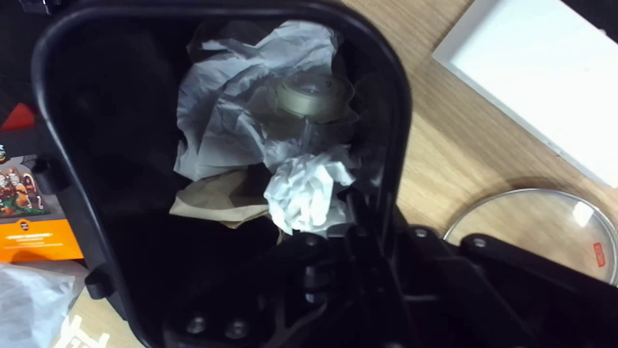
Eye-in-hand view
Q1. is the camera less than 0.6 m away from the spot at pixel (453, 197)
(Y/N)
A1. Y

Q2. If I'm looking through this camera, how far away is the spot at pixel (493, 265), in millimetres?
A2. 113 mm

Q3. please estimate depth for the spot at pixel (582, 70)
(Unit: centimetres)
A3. 27.5 cm

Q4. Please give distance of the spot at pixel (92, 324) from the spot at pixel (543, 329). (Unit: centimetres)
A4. 57.8 cm

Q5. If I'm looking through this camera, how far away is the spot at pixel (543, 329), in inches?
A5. 4.0 in

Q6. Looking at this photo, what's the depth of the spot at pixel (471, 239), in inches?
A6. 4.9 in

